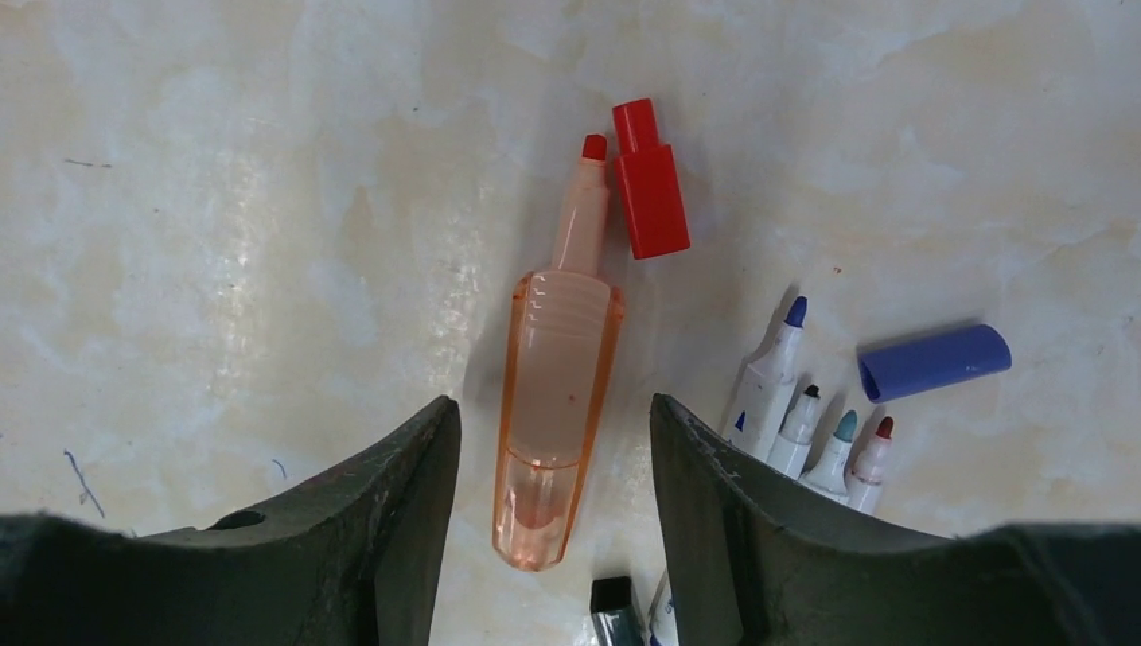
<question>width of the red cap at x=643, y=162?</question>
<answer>about 1.3 centimeters</answer>
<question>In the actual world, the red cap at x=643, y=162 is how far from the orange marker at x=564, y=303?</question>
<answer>about 3.6 centimeters</answer>
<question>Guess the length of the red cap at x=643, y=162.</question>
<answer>about 3.4 centimeters</answer>
